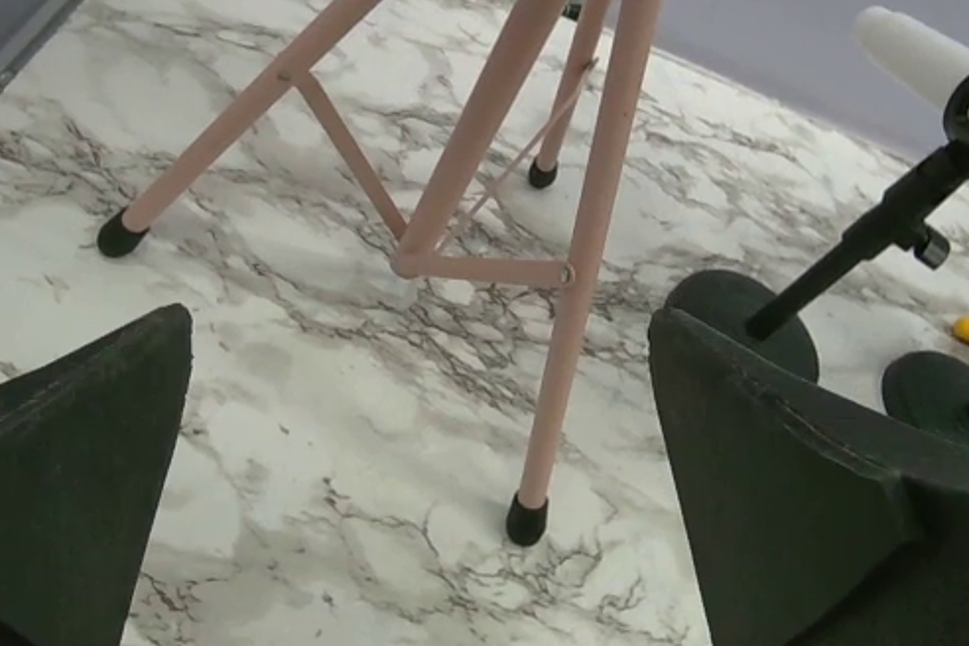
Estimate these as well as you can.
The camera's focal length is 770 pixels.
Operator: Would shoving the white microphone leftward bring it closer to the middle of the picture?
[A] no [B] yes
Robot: B
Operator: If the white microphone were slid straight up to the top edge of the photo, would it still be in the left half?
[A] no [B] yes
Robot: A
